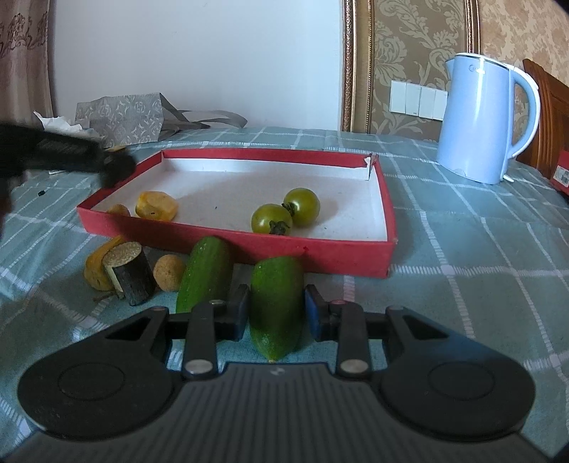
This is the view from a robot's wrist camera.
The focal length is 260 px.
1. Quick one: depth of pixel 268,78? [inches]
It's 27.9 inches away.
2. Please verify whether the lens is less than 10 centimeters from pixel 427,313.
no
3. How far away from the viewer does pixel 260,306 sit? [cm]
Estimated at 12.5 centimeters.
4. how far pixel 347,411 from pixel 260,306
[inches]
I get 3.4 inches.
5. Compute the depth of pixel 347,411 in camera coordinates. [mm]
It's roughly 42 millimeters from the lens.
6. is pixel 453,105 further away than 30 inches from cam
no
